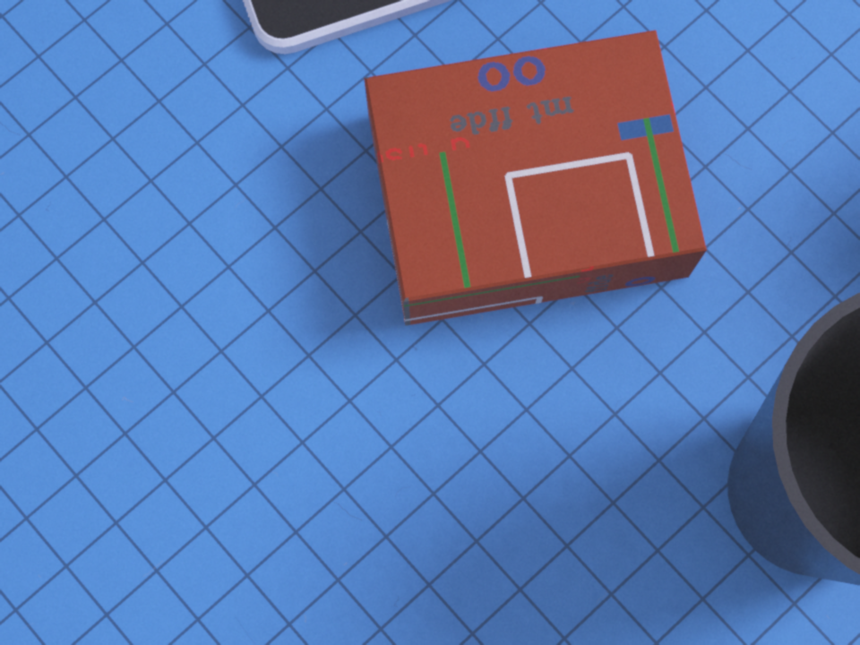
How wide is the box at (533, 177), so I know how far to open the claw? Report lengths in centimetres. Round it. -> ~9 centimeters
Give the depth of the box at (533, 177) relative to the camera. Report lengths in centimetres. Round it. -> ~40 centimeters
